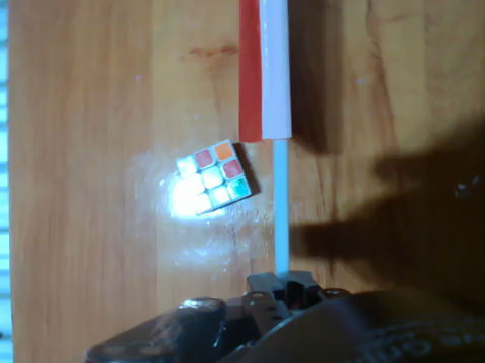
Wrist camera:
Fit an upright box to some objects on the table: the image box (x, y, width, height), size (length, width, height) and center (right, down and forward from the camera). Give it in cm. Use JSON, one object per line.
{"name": "small rubik's cube", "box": [177, 140, 75, 74], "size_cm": [5.8, 5.8, 5.1], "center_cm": [-2.8, -0.3, 44.8]}

